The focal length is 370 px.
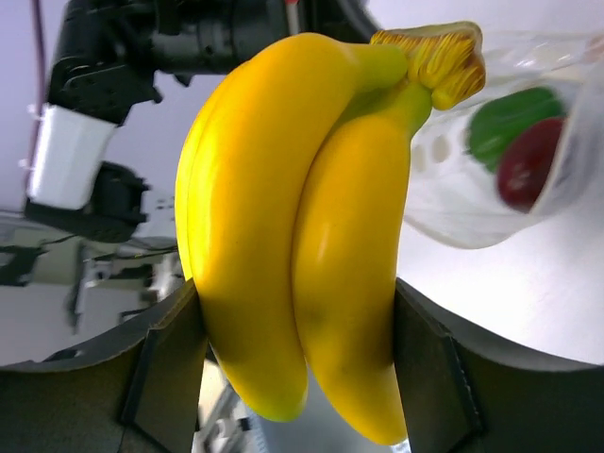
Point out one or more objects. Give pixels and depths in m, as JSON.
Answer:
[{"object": "bananas", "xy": [302, 236], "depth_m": 0.114}]

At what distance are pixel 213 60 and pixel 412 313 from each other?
0.231 meters

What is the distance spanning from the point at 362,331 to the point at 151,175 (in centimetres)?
85.0

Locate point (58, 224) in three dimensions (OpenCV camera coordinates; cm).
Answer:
(-29.4, -0.8, 43.4)

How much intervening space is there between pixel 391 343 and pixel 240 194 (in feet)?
0.227

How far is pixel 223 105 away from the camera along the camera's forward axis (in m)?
0.107

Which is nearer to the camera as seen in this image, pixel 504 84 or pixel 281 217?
pixel 281 217

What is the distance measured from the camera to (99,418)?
0.061 meters

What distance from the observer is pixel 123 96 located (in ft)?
0.911

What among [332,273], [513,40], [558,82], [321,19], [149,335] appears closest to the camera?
[149,335]

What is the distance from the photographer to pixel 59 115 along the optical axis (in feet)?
0.979

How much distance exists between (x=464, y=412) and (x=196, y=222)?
0.084 metres

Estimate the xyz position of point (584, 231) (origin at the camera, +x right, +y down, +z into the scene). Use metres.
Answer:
(0.272, 0.001, 0.357)

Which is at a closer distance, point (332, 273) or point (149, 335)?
point (149, 335)

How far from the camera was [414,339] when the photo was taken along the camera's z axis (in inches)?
4.06

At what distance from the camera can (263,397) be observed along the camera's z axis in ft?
0.410

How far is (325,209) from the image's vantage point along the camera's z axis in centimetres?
11.0

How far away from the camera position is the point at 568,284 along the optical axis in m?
0.363
